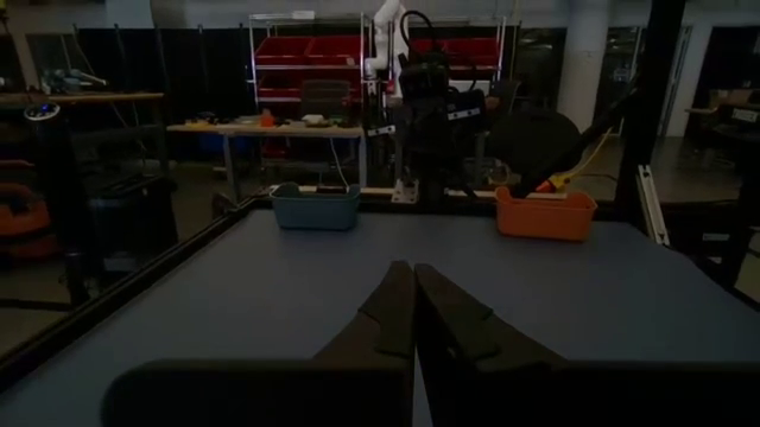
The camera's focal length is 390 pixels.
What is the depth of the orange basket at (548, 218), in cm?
58.7
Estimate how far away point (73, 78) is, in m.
3.374
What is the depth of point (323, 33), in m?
3.935
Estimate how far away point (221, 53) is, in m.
3.847
